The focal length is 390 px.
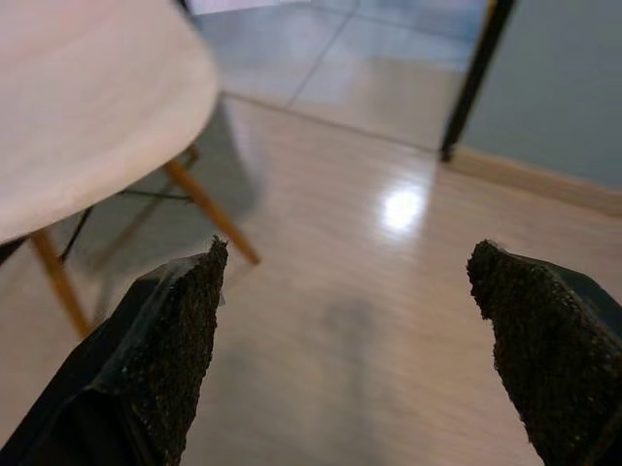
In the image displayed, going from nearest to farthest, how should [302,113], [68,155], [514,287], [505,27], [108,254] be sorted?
[514,287] → [68,155] → [505,27] → [108,254] → [302,113]

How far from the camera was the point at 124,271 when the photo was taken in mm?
846

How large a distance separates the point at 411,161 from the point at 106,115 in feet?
2.294

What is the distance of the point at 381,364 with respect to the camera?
750 millimetres

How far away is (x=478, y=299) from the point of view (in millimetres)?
104

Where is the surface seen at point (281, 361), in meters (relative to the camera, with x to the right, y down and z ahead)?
(-0.059, 0.261, 0.771)

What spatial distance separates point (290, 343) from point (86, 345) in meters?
0.743

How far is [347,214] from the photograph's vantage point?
2.971 feet

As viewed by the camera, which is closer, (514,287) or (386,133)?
(514,287)

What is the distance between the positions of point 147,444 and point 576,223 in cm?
100.9

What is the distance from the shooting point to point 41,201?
424 mm

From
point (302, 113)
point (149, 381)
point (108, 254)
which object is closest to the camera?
point (149, 381)

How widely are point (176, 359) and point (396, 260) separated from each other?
0.797m

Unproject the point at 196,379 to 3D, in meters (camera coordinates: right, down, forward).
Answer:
(-0.025, 0.033, 0.086)

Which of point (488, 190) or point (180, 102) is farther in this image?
point (488, 190)

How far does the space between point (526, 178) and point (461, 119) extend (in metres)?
0.197

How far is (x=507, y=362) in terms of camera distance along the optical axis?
88 mm

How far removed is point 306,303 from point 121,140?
0.480 metres

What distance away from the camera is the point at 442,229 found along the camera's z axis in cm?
87.1

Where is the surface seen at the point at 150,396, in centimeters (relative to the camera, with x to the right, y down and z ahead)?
(-2.6, 2.8, 6.4)

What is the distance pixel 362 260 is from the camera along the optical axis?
2.780 ft

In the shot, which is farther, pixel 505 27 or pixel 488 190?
pixel 488 190

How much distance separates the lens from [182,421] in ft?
0.254
